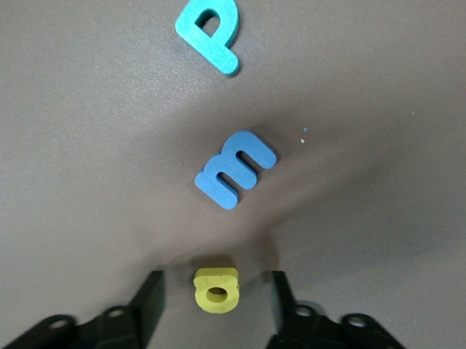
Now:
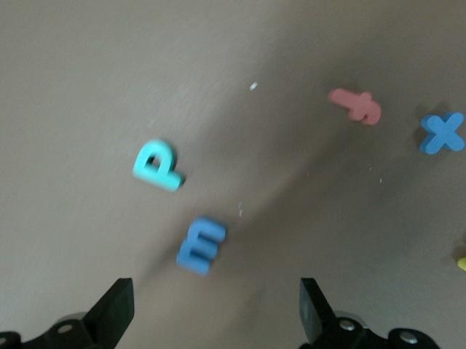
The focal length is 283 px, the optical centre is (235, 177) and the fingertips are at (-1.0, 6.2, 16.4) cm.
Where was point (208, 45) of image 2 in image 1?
out of view
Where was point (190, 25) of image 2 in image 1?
out of view
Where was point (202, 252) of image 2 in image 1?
[233, 180]
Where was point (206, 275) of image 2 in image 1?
[226, 212]
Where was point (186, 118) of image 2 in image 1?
out of view
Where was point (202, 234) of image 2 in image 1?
[242, 154]
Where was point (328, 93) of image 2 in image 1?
out of view
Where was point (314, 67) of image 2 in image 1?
out of view
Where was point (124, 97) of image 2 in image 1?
out of view
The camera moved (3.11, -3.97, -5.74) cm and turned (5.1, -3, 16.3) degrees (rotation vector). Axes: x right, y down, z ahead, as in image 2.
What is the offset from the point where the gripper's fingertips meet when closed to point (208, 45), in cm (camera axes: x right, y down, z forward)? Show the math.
Match in image 1: out of view, so can't triangulate
Depth by eye: about 17.3 cm
Right of the camera = (x - centre x) * depth / focal length = (208 - 235) * 17.3 / 283 = -1.7 cm
Down from the camera = (y - centre y) * depth / focal length = (45 - 177) * 17.3 / 283 = -8.1 cm
From the fingertips = (right, down, depth) - fingertips = (-1.7, -8.1, 17.3) - (-1.0, 6.2, 16.4) = (-0.7, -14.3, 0.9) cm
Between the fingers? no
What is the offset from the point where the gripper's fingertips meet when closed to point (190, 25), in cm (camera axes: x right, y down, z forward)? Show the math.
Match in image 1: out of view, so can't triangulate
Depth by eye: about 17.1 cm
Right of the camera = (x - centre x) * depth / focal length = (190 - 235) * 17.1 / 283 = -2.7 cm
Down from the camera = (y - centre y) * depth / focal length = (25 - 177) * 17.1 / 283 = -9.2 cm
From the fingertips = (right, down, depth) - fingertips = (-2.7, -9.2, 17.1) - (-1.0, 6.2, 16.4) = (-1.7, -15.4, 0.7) cm
Between the fingers? no
